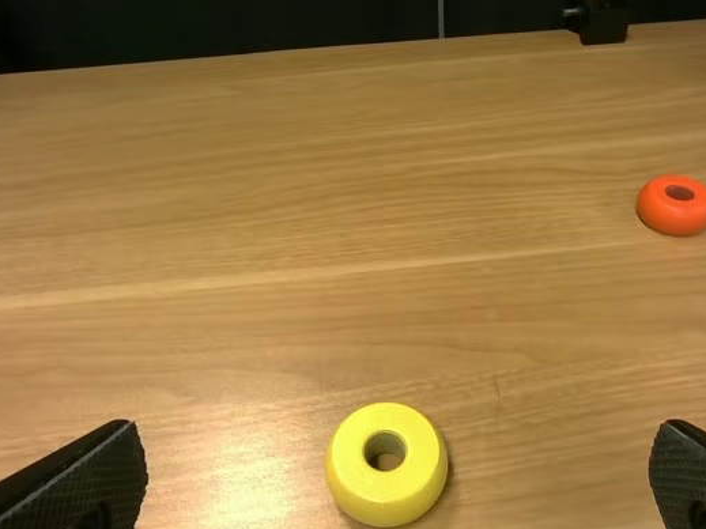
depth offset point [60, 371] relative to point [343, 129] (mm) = -161
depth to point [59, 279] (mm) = 329
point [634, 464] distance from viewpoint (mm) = 209
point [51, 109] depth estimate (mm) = 509
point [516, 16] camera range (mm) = 587
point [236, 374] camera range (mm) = 264
